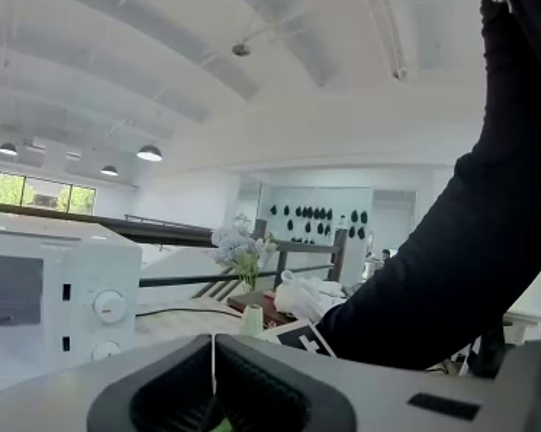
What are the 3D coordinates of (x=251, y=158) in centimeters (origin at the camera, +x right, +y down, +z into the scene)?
(-30.7, -100.3, 380.5)

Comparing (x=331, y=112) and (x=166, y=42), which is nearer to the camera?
(x=166, y=42)

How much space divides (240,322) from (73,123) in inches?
229.54

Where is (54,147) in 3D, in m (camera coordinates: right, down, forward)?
(-5.106, -1.848, 3.615)

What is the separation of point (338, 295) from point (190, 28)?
348.5cm

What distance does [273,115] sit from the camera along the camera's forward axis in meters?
3.68

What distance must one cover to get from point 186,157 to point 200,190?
2.762 ft

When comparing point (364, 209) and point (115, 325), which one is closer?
point (115, 325)

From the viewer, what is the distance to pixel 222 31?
2.44 metres

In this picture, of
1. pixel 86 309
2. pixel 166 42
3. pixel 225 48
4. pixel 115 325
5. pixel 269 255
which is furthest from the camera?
pixel 225 48

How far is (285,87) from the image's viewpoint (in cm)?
355.1

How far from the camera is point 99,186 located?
4663mm

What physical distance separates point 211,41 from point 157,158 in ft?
7.21

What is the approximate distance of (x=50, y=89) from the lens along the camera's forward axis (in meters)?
2.52

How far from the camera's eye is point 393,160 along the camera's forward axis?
108.51 inches

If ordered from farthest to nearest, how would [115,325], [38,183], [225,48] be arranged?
[38,183]
[225,48]
[115,325]

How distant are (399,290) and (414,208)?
510.5 centimetres

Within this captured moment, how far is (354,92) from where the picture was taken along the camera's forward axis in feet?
10.11

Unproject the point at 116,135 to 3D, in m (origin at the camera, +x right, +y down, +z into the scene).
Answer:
(-3.663, -2.095, 4.398)

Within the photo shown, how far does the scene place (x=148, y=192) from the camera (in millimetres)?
5151

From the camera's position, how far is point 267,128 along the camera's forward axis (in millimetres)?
3711

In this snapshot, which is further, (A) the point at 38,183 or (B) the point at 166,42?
(A) the point at 38,183

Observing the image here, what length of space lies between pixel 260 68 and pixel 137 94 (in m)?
2.35
